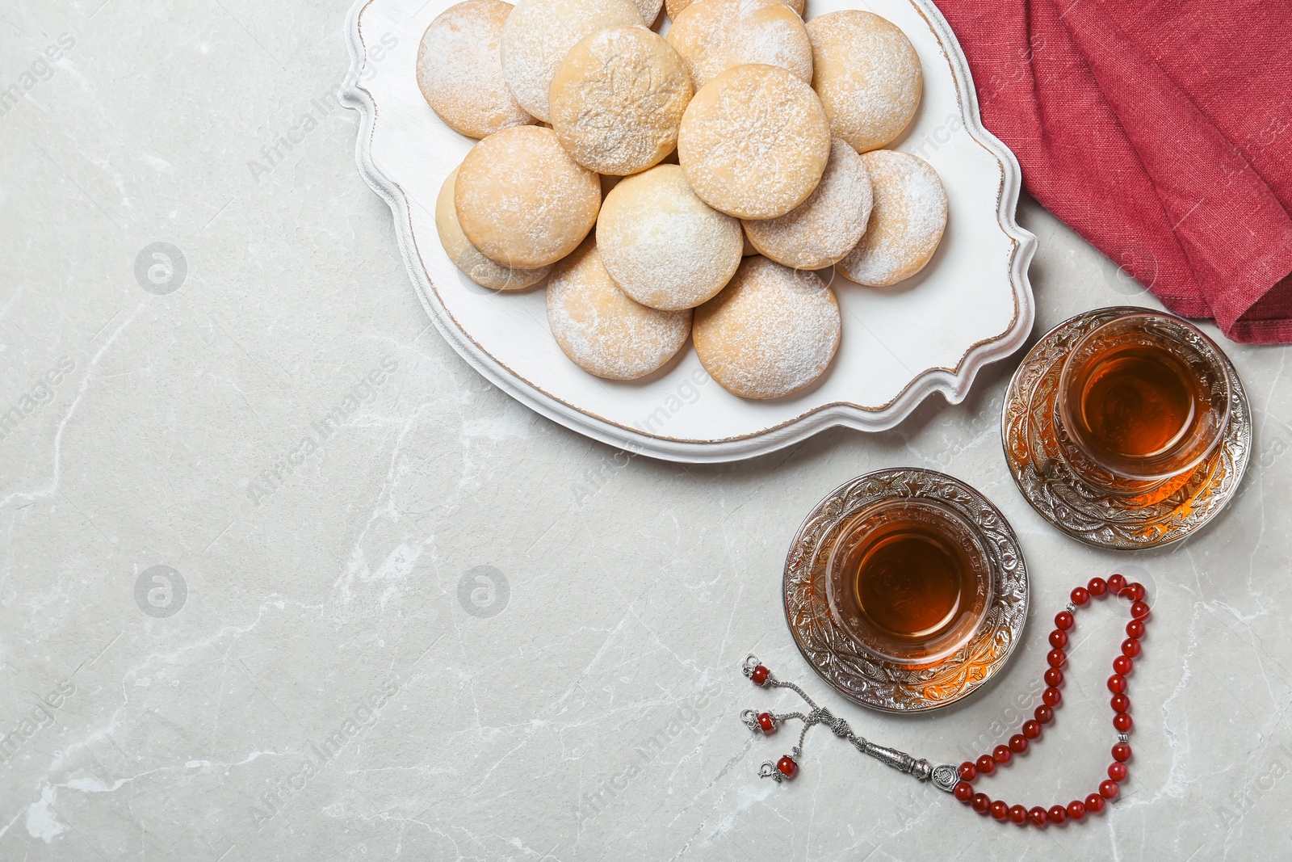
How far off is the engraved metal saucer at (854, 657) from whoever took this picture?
Around 45.9 centimeters.

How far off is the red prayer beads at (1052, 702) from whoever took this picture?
Around 48.3 centimeters.

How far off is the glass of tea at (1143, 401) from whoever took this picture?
Around 46.0 centimeters.

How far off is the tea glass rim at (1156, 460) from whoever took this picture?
Around 45.7 centimeters.

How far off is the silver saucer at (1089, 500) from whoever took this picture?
Around 46.4 centimeters.

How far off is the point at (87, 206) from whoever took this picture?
Around 50.5 centimeters.

